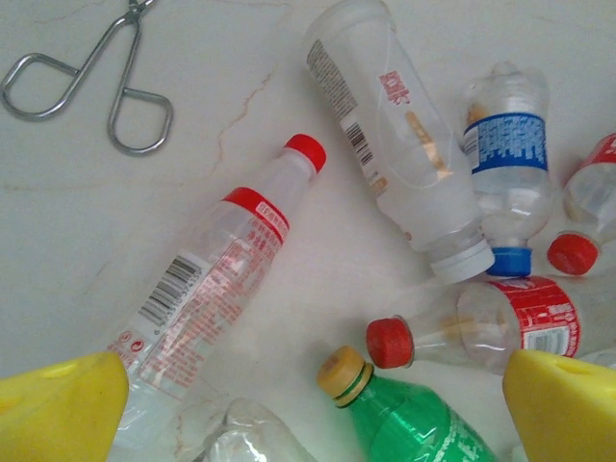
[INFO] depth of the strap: not found
[INFO] Euclidean the point at <126, 332>–the blue-label bottle seen at <505, 164>: 10.1 inches
[INFO] depth to the red-cap bottle seen at <221, 269>: 7.8 inches
[INFO] the green bottle distance to camera: 8.1 inches
